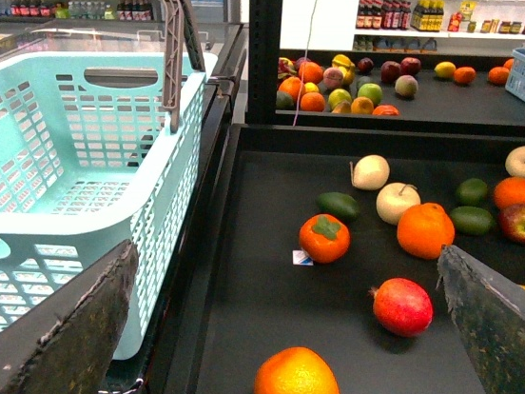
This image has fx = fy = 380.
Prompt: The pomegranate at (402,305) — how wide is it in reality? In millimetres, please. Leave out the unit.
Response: 80

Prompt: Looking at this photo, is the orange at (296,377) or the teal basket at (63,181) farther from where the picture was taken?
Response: teal basket

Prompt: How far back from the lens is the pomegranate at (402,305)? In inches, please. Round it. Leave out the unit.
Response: 20

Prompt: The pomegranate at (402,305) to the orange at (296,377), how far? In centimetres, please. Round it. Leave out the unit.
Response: 19

